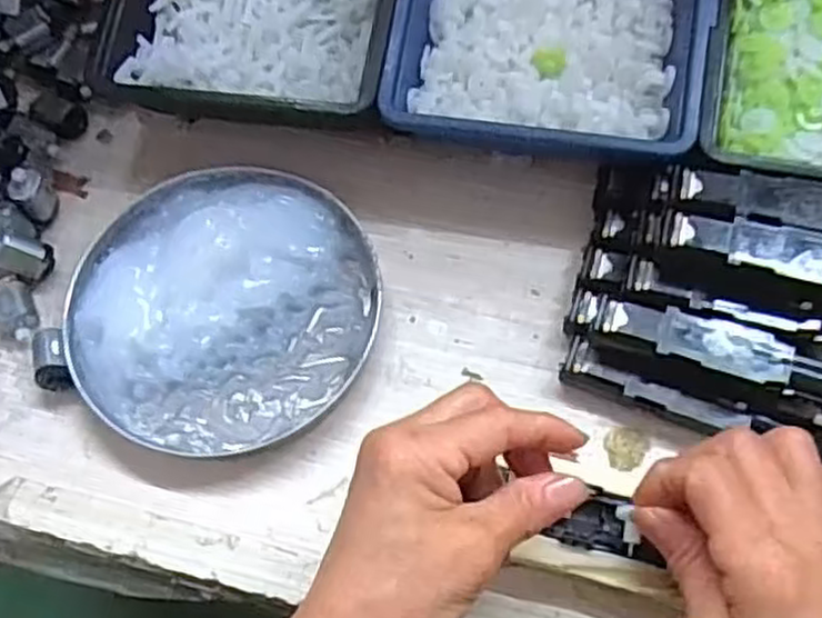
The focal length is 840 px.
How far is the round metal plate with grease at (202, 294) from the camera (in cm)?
39.7
